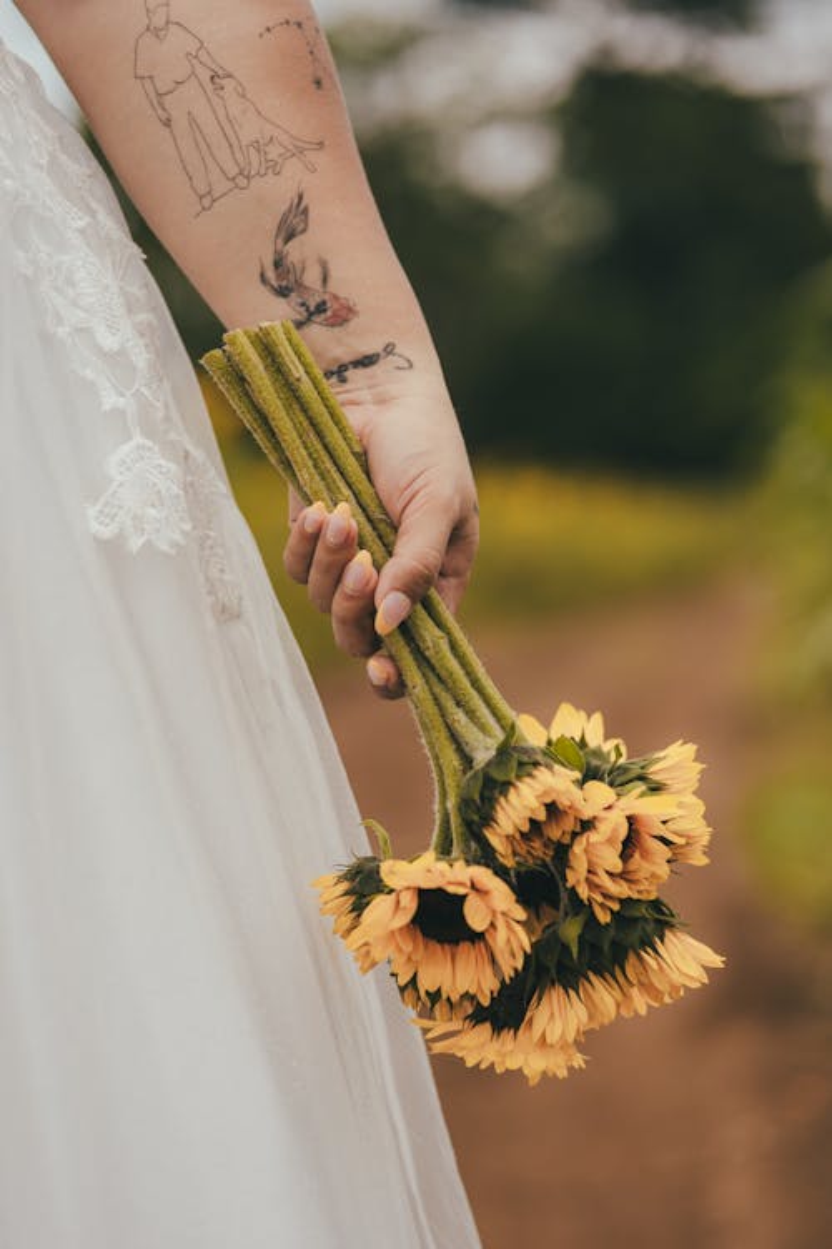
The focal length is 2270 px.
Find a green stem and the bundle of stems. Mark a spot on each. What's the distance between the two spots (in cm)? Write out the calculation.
Green stem: pixel (356, 493), depth ≈ 126.3 cm
Bundle of stems: pixel (341, 477), depth ≈ 126.5 cm
Difference in the image plane ≈ 1.3 cm
Depth difference = 126.5 - 126.3 = 0.2 cm
Distance = √(difference in the image plane² + depth difference²) = √(1.3² + 0.2²) = 1.3 cm
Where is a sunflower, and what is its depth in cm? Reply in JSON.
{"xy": [573, 1011], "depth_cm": 117.0}
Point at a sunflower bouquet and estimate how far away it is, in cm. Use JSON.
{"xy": [503, 801], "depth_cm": 115.3}
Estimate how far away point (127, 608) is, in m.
1.17
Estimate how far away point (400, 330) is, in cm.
131.9
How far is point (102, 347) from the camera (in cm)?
122.0
